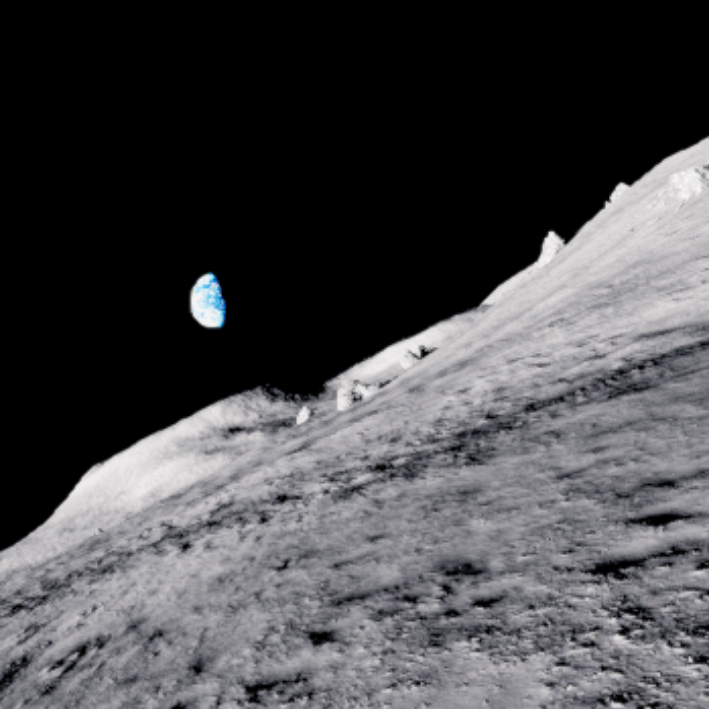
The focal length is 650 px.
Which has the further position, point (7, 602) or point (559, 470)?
point (7, 602)

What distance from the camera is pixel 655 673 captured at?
4671mm

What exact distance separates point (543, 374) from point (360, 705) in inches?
800

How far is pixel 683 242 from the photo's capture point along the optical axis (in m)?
40.7

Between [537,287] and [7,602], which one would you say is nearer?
[7,602]

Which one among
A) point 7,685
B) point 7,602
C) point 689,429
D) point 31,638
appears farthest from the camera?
point 7,602

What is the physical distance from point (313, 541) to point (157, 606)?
176 inches

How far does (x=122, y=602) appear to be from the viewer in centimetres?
1840

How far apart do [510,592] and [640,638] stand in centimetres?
200

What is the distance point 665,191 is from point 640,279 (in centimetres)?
3042

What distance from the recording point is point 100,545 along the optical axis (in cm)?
5888

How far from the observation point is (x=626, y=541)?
7111mm

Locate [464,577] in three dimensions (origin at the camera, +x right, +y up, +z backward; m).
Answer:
(1.29, -2.77, -8.09)

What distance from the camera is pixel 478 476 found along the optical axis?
13502 mm

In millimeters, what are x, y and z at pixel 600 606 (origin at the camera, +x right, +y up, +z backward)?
(2111, -2236, -5944)

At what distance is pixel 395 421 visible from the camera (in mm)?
34186

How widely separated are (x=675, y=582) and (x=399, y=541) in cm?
585

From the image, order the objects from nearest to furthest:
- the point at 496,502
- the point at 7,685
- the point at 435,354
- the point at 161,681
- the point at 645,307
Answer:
1. the point at 161,681
2. the point at 496,502
3. the point at 7,685
4. the point at 645,307
5. the point at 435,354

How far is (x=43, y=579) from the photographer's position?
4792 centimetres

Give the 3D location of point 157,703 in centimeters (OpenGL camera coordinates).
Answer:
(-268, -476, -832)

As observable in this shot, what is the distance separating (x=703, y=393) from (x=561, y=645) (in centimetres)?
787

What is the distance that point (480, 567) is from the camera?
8.19 metres
